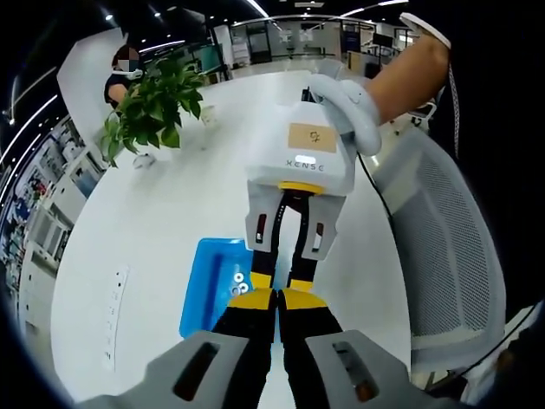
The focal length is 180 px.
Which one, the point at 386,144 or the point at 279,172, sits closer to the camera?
the point at 279,172

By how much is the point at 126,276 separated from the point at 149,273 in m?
0.08

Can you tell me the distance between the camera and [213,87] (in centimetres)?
123.1

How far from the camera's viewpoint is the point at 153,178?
517 mm

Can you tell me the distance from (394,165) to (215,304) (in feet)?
1.46

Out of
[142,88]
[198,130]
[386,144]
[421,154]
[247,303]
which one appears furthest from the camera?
[386,144]

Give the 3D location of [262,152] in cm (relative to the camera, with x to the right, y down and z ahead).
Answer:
(-0.6, -2.8, 9.6)

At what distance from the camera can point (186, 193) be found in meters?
0.44

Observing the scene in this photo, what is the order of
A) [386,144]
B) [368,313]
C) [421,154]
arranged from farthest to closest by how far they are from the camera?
[386,144] > [421,154] > [368,313]

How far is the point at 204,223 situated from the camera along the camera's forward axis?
1.211 ft

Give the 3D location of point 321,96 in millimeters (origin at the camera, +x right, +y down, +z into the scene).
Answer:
(30, -68, 98)

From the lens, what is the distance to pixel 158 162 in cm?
57.9

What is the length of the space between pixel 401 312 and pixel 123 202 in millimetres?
785

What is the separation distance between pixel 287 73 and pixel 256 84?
385 millimetres

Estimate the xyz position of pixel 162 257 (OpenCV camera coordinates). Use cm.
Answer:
(-23.4, 11.2, 32.7)

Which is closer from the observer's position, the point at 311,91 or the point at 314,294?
the point at 311,91

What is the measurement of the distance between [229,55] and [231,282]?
20.501 ft

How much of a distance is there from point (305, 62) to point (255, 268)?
19.302 feet

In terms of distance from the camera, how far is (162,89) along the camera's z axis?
1.209 feet

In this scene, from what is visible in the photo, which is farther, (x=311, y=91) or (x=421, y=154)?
(x=421, y=154)

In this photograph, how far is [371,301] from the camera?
0.745 ft

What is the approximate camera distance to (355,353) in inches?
1.64

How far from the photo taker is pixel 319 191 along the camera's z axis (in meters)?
0.10
